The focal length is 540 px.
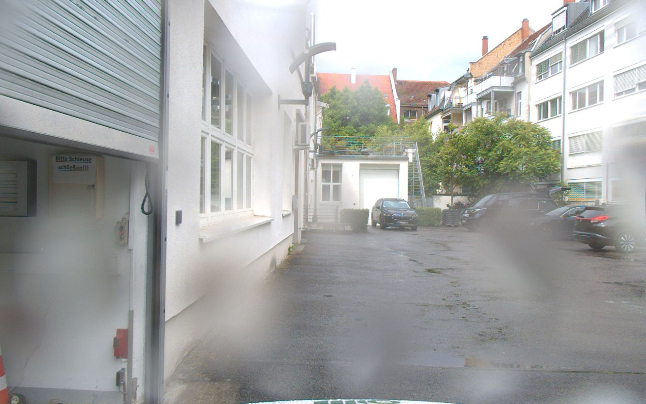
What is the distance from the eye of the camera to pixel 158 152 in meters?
3.75

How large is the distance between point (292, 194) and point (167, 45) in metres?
9.43

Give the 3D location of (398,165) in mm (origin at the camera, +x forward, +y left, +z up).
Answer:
(33765, -4388, 1941)

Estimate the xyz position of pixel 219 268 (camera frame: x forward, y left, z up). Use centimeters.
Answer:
(562, 112, -68)

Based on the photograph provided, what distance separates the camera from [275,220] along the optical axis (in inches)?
398

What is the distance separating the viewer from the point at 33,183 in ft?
12.3

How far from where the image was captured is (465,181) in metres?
41.3

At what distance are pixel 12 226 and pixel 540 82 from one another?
44524 millimetres

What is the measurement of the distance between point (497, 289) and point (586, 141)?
104ft

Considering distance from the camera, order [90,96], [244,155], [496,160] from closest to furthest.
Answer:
[90,96] < [244,155] < [496,160]

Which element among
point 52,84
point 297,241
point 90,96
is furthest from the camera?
point 297,241

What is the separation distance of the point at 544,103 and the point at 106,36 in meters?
44.2

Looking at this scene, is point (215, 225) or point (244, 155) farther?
point (244, 155)

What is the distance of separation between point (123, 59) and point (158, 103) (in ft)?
2.18

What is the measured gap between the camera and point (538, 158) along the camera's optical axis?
120 ft

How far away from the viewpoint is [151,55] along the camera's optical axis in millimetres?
3524

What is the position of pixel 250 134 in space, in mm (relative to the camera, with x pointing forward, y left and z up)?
(9680, 1389, 1084)

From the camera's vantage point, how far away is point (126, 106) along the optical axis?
3193 mm

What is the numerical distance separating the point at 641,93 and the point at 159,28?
3336cm

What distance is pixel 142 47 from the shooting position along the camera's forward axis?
351 cm

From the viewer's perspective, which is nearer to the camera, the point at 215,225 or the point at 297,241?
the point at 215,225

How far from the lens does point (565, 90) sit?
3915 cm

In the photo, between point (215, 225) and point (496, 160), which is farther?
point (496, 160)
